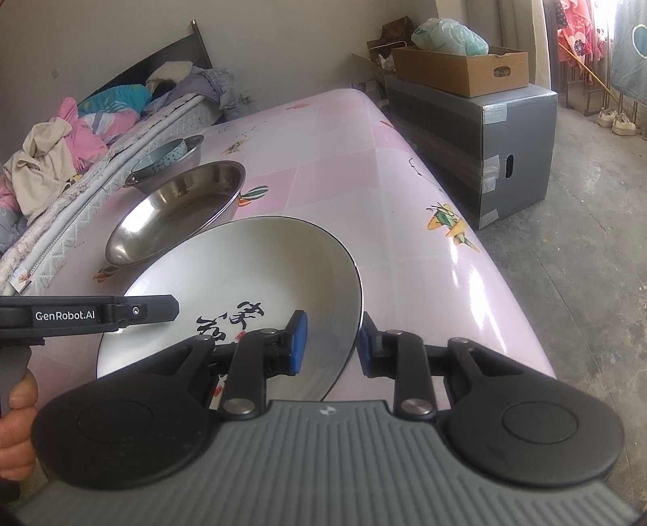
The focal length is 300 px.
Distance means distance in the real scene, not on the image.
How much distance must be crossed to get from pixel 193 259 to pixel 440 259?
0.181 meters

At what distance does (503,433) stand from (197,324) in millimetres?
191

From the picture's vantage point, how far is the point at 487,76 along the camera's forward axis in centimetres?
65.1

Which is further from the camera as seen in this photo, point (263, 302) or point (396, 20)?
point (396, 20)

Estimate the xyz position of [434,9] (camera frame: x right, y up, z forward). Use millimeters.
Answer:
(514, 1133, 1046)

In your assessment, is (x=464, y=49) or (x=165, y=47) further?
(x=165, y=47)

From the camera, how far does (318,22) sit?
61.19 inches

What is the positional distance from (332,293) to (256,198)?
0.224 meters

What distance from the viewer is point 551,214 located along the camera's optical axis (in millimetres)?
841

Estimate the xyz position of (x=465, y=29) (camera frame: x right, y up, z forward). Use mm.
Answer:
(448, 704, 715)

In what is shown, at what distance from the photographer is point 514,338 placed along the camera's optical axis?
157 mm

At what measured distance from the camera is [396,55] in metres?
0.875

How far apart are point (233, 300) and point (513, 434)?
18.4 centimetres

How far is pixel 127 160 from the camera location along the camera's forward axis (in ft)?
3.058

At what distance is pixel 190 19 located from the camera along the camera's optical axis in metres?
1.460

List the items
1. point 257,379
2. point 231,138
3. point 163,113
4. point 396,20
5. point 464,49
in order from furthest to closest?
point 396,20, point 163,113, point 464,49, point 231,138, point 257,379

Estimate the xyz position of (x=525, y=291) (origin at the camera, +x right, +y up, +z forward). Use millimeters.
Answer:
(525, -118, 674)

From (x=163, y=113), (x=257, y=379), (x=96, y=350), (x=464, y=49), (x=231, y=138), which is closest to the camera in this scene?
(x=257, y=379)

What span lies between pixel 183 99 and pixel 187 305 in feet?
5.187

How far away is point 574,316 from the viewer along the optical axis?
57.0cm

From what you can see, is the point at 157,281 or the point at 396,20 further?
the point at 396,20

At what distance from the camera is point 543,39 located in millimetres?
781

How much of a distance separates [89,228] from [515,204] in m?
1.176
